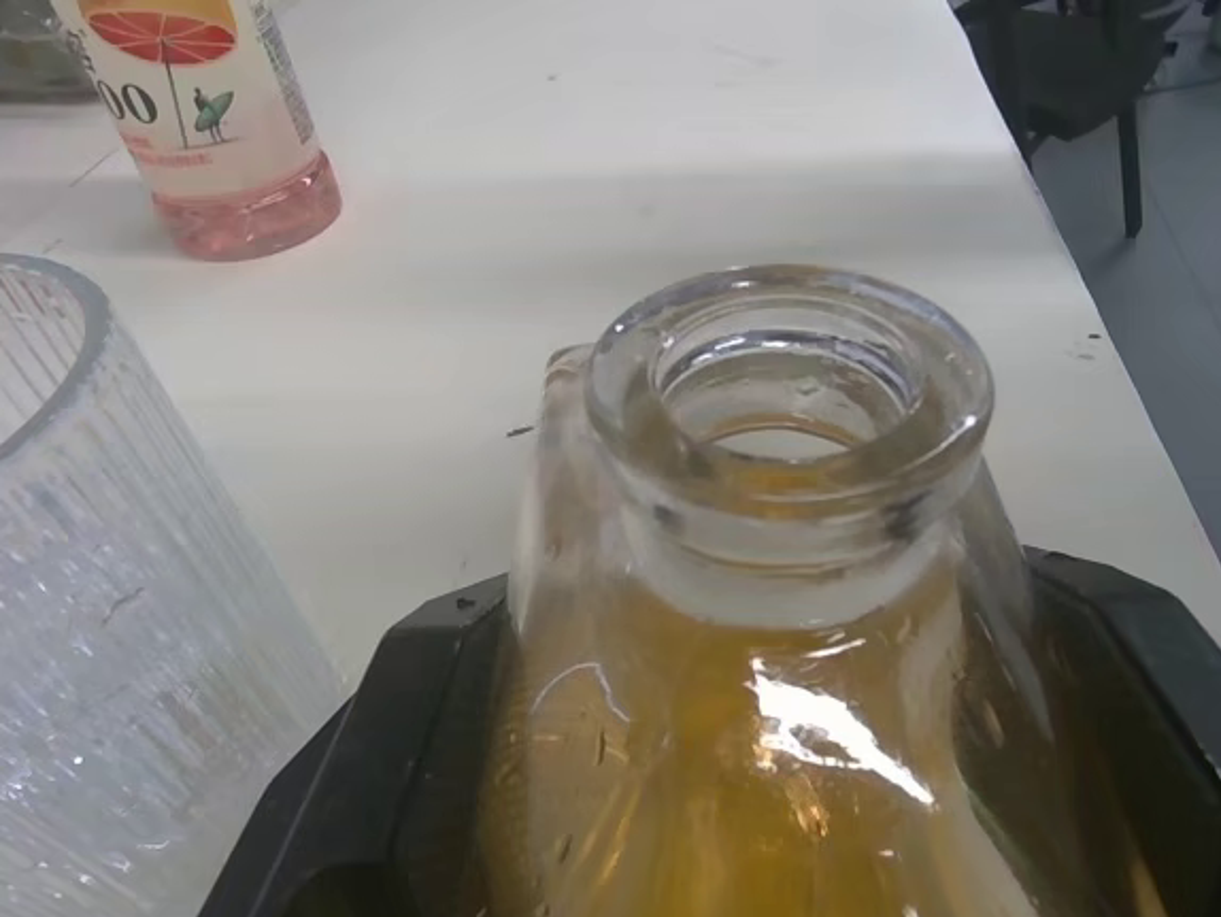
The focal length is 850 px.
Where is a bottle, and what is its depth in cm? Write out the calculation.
Location: (196, 84)
Opposite edges: (125, 142), (294, 77)
Span in pixels = √((294 - 125)² + (142 - 77)²) = 181 px
Physical span ≈ 5.7 cm
Depth = focal length × physical span / span in pixels = 850 × 5.7 / 181 = 26.8 cm
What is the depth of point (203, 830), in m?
0.12
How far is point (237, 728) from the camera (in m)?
0.12
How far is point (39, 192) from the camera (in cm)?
33.3
